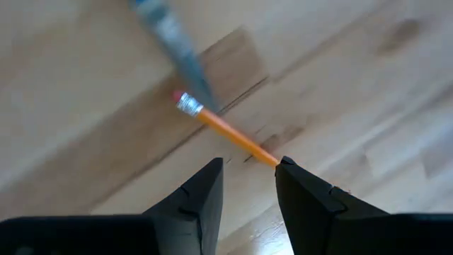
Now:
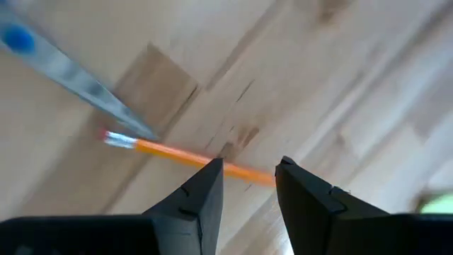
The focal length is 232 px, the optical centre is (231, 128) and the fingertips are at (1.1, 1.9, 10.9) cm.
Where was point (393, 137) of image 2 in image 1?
[406, 168]
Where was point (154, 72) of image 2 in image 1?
[236, 52]
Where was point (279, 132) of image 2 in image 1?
[318, 137]
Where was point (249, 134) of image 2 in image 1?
[292, 132]
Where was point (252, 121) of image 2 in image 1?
[299, 121]
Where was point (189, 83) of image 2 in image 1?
[262, 72]
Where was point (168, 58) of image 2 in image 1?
[252, 44]
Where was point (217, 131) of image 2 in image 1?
[269, 121]
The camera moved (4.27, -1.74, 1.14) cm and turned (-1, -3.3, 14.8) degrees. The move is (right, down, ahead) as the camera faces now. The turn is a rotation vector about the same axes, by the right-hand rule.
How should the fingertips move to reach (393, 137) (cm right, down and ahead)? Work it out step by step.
Same point in image 1: (406, 168)
Lens distortion: small
With the camera's turn undone = (406, 168) rotated by (1, 3.3, -14.8) degrees = (432, 116)
Shift in x = 432 − 393 = 39 px
Pixels from centre = 432 − 231 = 201 px
Depth = (focal length × move right − pixels from centre × move ahead) / shift = (232 × 4.27 − 201 × 1.14) / 39 = (990.64 − 229.14) / 39 = 761.5 / 39 = 19.5 cm
Right of the camera ≈ 13.8 cm
Down from the camera ≈ 0.7 cm
Offset = (right, down, depth) − fingertips = (13.8, 0.7, 19.5) − (1.1, 1.9, 10.9) = (12.7, -1.2, 8.6) cm
Is that point where the fingertips would close? no
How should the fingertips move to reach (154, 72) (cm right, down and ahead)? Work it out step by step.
Same point in image 1: (236, 52)
Lens distortion: small
With the camera's turn undone = (236, 52) rotated by (1, 3.3, -14.8) degrees = (229, 47)
Shift in x = 229 − 154 = 75 px
Pixels from centre = 229 − 231 = -2 px
Depth = (focal length × move right − pixels from centre × move ahead) / shift = (232 × 4.27 − (-2) × 1.14) / 75 = (990.64 − (-2.28)) / 75 = 992.92 / 75 = 13.2 cm
Right of the camera = (x − centre x) × depth / focal length = (154 − 231) × 13.2 / 232 = -4.4 cm
Down from the camera = (y − centre y) × depth / focal length = (72 − 128) × 13.2 / 232 = -3.2 cm
Offset = (right, down, depth) − fingertips = (-4.4, -3.2, 13.2) − (1.1, 1.9, 10.9) = (-5.5, -5.1, 2.3) cm
Is that point where the fingertips would close? no
